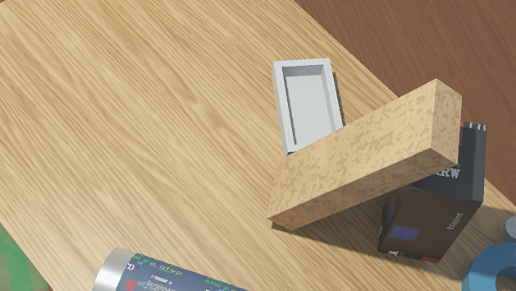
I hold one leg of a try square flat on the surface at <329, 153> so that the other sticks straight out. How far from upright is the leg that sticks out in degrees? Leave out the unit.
57

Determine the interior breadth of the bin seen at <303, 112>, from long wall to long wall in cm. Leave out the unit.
4

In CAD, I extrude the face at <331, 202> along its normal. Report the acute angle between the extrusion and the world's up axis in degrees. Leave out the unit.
90

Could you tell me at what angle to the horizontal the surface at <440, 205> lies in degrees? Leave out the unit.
90

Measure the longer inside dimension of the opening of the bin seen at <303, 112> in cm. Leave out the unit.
8

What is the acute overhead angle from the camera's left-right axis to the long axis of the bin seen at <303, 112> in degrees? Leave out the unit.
83

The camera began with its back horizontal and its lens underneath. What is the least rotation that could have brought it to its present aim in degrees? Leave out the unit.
31

